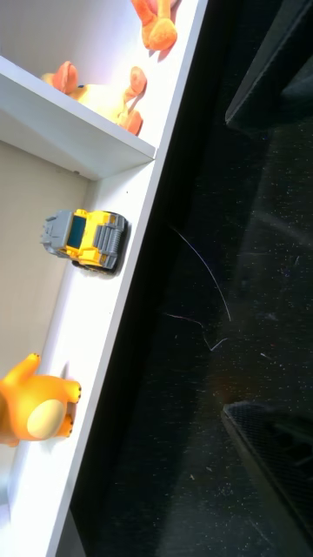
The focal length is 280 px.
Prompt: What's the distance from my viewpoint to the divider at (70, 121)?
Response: Estimated at 27 cm.

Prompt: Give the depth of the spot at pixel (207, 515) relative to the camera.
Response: 26 cm from the camera.

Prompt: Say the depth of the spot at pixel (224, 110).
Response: Around 37 cm.

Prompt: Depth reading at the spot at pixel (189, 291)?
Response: 35 cm.

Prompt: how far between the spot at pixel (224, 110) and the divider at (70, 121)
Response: About 21 cm.

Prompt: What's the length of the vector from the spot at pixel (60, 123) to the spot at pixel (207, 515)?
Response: roughly 40 cm

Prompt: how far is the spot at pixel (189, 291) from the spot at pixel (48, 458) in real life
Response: Close to 28 cm.

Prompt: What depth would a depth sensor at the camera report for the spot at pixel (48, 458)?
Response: I'd estimate 35 cm.

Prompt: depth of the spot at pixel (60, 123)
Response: I'd estimate 28 cm.

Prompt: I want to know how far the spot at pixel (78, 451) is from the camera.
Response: About 30 cm from the camera.

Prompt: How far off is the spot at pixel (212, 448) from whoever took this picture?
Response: About 27 cm from the camera.

